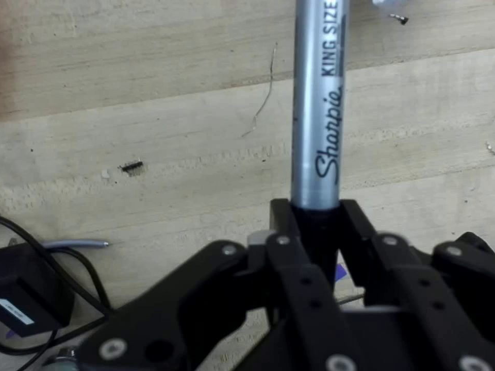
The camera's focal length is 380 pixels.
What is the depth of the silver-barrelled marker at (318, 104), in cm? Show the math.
Real span ≈ 2.0 cm
Opposite edges: (293, 103), (343, 105)
Span in pixels = √((343 − 293)² + (105 − 103)²) = 50 px
Distance from the camera = focal length × real span / span in pixels = 380 × 2.0 / 50 = 15.2 cm
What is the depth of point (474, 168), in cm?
30.8
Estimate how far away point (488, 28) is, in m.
0.272
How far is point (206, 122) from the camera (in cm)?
27.4
